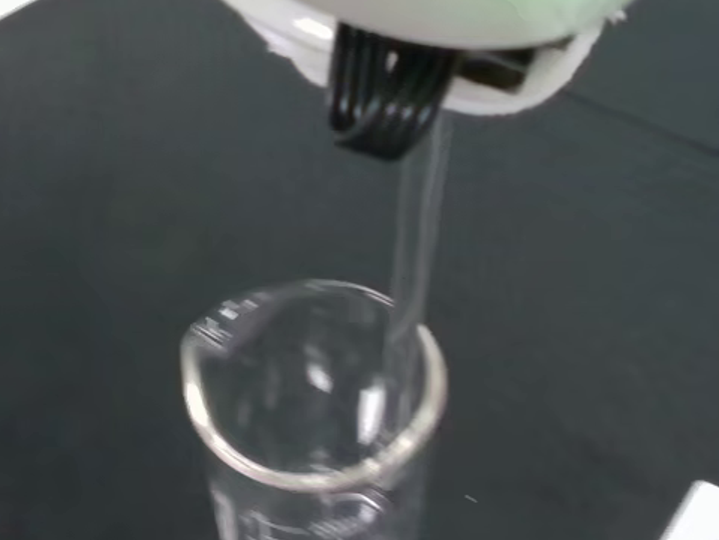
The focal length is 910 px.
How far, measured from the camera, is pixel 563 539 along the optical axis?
0.31m

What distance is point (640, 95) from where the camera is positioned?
48.5 cm

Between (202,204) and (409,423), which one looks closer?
(409,423)

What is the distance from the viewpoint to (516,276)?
0.40 meters

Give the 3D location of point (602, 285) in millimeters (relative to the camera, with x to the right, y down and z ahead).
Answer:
(103, 7, 392)

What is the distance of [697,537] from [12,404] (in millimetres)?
251

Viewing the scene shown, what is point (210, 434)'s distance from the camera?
0.23 meters

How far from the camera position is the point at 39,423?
1.128ft

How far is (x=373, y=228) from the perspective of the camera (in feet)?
1.37

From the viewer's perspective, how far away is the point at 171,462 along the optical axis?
0.33 m

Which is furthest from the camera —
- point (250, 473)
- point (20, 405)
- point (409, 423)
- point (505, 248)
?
point (505, 248)

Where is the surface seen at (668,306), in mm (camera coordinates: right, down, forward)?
(128, 15, 383)

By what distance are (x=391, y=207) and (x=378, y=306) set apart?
174 millimetres

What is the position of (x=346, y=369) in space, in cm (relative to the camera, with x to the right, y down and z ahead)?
(-0.4, 3.0, 27.6)

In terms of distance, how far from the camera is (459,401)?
1.151 ft

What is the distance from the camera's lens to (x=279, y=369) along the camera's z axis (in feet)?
0.90

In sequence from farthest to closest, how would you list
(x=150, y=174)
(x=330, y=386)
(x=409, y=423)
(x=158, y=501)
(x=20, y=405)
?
(x=150, y=174) → (x=20, y=405) → (x=158, y=501) → (x=330, y=386) → (x=409, y=423)

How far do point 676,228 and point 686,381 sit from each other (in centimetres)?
8.6

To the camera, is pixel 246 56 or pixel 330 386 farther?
pixel 246 56

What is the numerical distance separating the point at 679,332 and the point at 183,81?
28.5 centimetres

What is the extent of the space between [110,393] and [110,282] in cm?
6.0

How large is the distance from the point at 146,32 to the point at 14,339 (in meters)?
0.23

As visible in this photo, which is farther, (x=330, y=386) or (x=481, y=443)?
(x=481, y=443)
